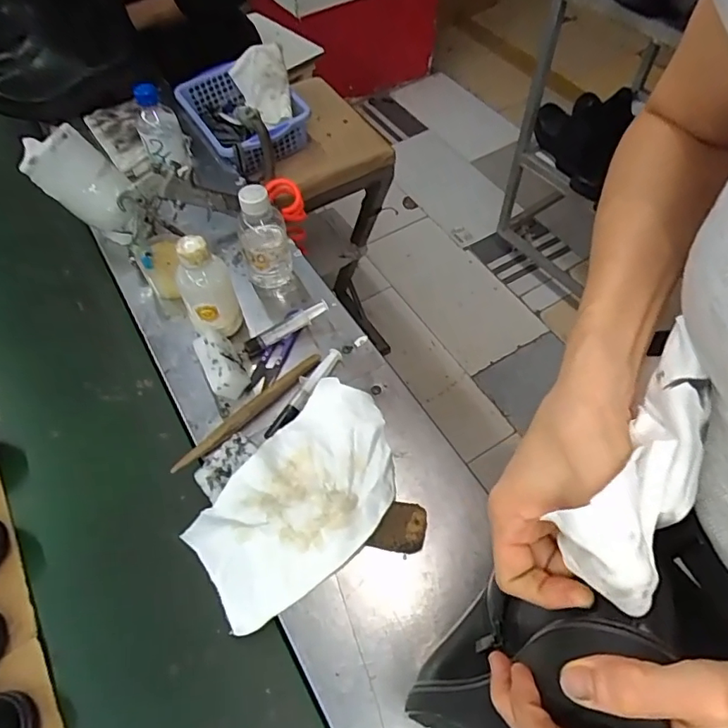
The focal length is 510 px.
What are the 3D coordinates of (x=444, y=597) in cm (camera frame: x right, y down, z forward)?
(7.3, 21.2, 46.6)

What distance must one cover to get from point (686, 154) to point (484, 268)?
1494mm

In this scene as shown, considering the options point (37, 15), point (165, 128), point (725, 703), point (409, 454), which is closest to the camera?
point (725, 703)

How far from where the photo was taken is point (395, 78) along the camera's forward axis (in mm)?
2290

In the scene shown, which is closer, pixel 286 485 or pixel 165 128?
pixel 286 485

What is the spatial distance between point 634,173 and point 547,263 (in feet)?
5.005

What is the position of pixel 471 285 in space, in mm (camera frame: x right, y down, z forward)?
(357, -260, 1708)

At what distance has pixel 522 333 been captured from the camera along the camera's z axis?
1586 mm

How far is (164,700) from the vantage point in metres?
0.451

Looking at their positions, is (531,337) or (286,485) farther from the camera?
(531,337)

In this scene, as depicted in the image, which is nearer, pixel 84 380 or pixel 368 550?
pixel 368 550

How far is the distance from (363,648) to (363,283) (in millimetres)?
1347

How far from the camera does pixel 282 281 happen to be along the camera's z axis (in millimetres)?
664

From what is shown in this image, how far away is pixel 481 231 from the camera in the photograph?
6.614ft

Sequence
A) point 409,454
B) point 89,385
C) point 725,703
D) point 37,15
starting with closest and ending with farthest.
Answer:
point 725,703, point 409,454, point 89,385, point 37,15

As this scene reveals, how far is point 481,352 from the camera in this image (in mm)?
1550

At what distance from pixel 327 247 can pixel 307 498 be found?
0.879 m

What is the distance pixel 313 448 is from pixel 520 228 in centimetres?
145.6

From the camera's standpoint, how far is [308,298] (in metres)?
0.663

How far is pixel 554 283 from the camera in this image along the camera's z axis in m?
1.707

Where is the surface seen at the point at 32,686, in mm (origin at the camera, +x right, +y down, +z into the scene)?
(-291, 284, 453)

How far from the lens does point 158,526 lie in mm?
544

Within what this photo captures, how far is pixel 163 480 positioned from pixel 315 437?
19.1 cm
